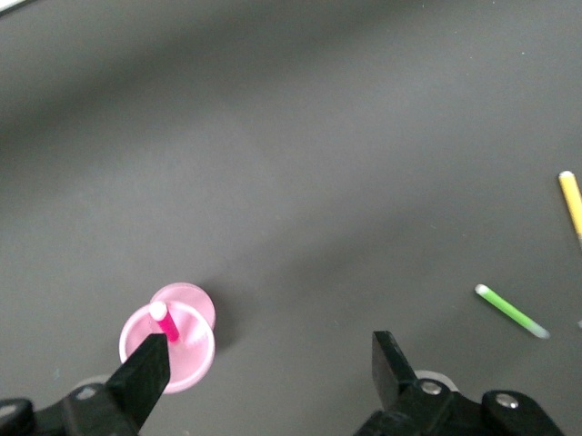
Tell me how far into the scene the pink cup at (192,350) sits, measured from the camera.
approx. 41.2 centimetres
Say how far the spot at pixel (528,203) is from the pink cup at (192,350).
approx. 50.6 centimetres
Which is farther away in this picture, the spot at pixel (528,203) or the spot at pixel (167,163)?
the spot at pixel (528,203)
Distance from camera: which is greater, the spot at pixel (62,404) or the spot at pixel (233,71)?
the spot at pixel (233,71)
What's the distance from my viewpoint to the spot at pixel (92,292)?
approx. 42.1 centimetres
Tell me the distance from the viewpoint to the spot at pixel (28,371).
approx. 41.4 centimetres
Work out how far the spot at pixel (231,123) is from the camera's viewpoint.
approx. 43.8 centimetres
